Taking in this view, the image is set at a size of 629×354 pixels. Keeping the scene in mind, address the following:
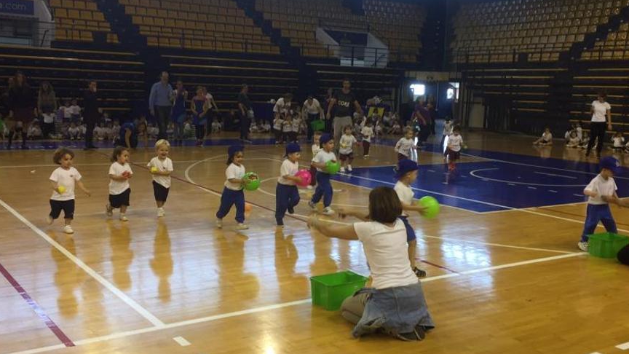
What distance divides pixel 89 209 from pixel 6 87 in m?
13.0

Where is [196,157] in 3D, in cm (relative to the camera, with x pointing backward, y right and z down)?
(-1679, -305, -50)

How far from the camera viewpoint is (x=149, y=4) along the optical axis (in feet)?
86.3

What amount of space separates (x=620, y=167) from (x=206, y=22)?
679 inches

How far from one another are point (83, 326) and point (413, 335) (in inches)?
104

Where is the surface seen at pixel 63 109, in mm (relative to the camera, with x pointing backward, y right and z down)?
(-20886, -8088, -2172)

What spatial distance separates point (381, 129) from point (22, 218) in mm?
18026

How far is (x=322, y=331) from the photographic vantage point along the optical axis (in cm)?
526

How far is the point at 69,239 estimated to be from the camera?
814 centimetres

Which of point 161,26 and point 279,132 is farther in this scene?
point 161,26

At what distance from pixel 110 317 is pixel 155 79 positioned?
774 inches

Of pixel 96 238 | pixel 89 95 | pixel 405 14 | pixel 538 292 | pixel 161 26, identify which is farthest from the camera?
pixel 405 14

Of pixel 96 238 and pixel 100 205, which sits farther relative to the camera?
pixel 100 205

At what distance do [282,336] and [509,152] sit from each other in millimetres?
16741

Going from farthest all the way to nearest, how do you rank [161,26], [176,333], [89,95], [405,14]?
[405,14] → [161,26] → [89,95] → [176,333]

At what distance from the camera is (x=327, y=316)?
5.63 m

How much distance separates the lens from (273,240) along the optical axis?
8.42 meters

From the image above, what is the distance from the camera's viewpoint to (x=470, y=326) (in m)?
5.45

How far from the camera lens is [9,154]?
16.1m

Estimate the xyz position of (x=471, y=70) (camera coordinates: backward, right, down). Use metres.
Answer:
(-30.75, 7.47, -5.08)

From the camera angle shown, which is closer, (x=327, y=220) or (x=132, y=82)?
(x=327, y=220)

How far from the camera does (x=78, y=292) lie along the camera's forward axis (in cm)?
607

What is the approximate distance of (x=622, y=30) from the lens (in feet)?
82.7
